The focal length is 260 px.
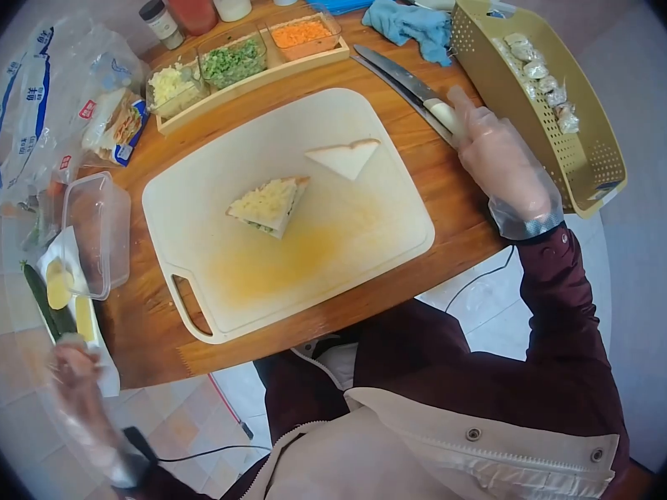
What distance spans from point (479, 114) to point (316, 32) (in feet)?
0.830

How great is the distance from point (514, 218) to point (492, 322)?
1.067 m

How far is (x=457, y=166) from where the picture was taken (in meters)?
0.293

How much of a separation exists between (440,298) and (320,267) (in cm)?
69.4

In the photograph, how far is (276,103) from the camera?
11.82 inches

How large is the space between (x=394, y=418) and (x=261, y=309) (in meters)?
0.195

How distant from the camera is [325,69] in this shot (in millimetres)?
292

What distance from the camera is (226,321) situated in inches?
11.35

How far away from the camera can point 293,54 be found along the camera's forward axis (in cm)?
25.6

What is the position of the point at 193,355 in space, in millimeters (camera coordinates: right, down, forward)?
(-190, 143, 289)

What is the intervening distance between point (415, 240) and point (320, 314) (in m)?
0.140

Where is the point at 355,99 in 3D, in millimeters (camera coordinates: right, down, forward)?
(27, -189, 283)

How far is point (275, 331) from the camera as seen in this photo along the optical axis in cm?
29.2

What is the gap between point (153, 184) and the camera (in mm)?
283

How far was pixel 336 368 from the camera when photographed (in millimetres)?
350

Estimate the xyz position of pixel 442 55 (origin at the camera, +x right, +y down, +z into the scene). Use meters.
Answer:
(0.165, -0.295, 0.279)

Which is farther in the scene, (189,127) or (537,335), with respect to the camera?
(189,127)

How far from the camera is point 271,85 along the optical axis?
0.932 feet

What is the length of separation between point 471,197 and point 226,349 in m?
0.371
